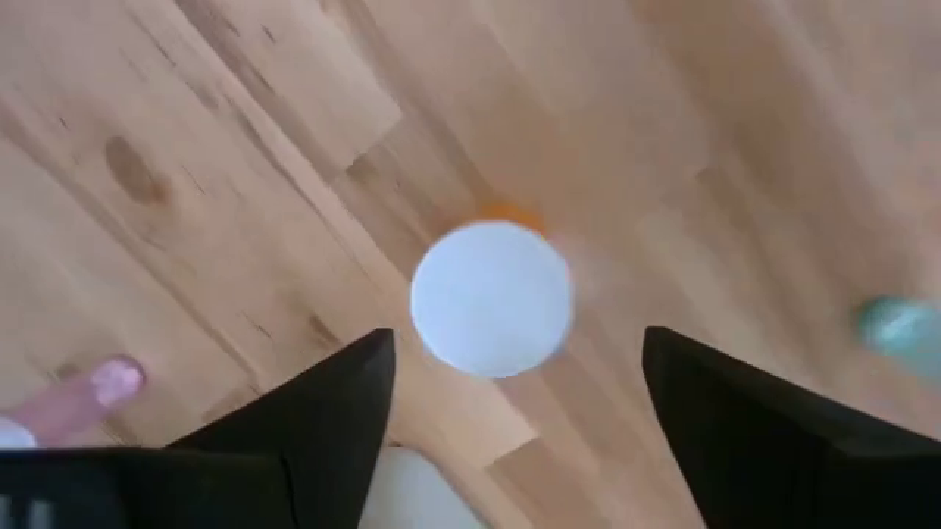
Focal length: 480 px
<question>which way to nudge the arm for the small pink bottle, left or right
Answer in a sentence.</question>
<answer>To line up with the small pink bottle, the gripper must shift left.</answer>
<question>What left-right shift would put the TCP in line with the white cap at column 491, row 281? A rough figure will do. Answer in a sentence.</question>
<answer>To line the gripper up with the white cap at column 491, row 281, it needs to move 8 mm to the left.</answer>
<question>How far ahead of the fingertips is the small pink bottle, measured along the gripper's pointing direction? A rough figure will do. Answer in a sentence.</question>
<answer>The forward offset of the small pink bottle from the gripper's fingertips along the gripper's pointing direction is 72 mm.</answer>
<question>Camera distance of the white cap at column 491, row 281? A rough figure will do. Answer in a sentence.</question>
<answer>From the viewpoint of this photo, the white cap at column 491, row 281 is 123 mm away.</answer>
<question>Seen from my wrist camera, is the small pink bottle above or below my line, and how far? A rough figure will do. Answer in a sentence.</question>
<answer>Aligning the fingers with the small pink bottle, as seen in the wrist camera, takes a vertical move of 72 mm down.</answer>
<question>Vertically, in the tool's frame, how far is it from the tool tip's line to the white cap at column 491, row 281? A rough figure will do. Answer in a sentence.</question>
<answer>Seen from the wrist camera, the white cap at column 491, row 281 sits off the gripper axis vertically, at 8 mm up.</answer>
